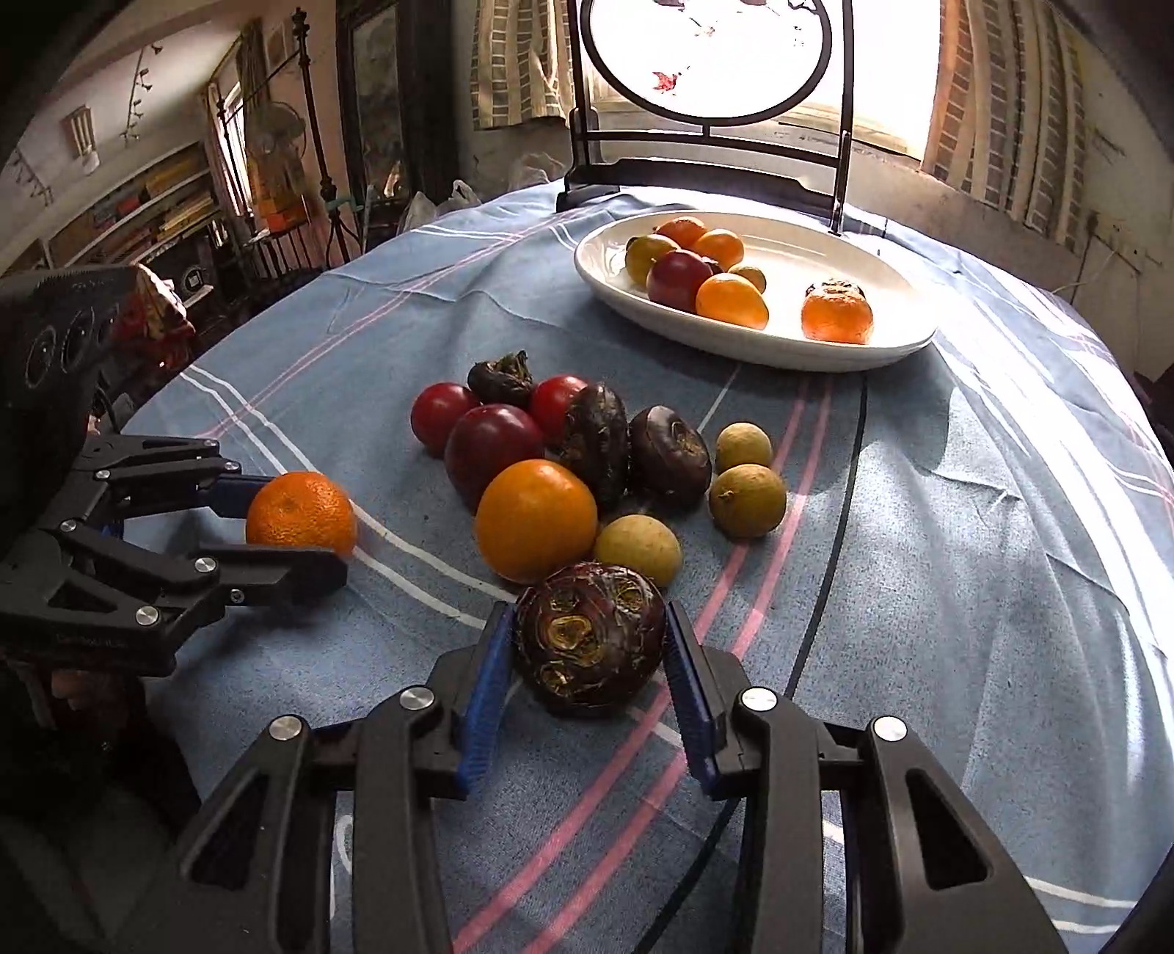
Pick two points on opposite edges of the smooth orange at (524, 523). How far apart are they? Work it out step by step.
Real span ~ 3.8 cm
Edge pixels: (479, 548), (588, 489)
Span in the image = sqrt((588 - 479)**2 + (548 - 489)**2) = 124 px
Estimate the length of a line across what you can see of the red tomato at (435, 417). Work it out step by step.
Real span ~ 3.0 cm
Edge pixels: (420, 440), (459, 385)
Span in the image = sqrt((459 - 420)**2 + (440 - 385)**2) = 67 px
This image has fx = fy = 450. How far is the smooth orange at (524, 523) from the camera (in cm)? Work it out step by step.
Distance from the camera = focal length * real span / span in the image = 450 * 3.8 / 124 = 13.8 cm
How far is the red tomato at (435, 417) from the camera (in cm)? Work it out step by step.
Distance from the camera = focal length * real span / span in the image = 450 * 3.0 / 67 = 20.1 cm
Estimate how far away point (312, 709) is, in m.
0.103
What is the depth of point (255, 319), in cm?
35.3
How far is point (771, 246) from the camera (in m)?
0.335
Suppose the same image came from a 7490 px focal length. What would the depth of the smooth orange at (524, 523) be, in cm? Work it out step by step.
Distance from the camera = focal length * real span / span in the image = 7490 * 3.8 / 124 = 229.5 cm
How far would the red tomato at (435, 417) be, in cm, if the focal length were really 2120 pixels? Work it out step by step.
Distance from the camera = focal length * real span / span in the image = 2120 * 3.0 / 67 = 94.9 cm
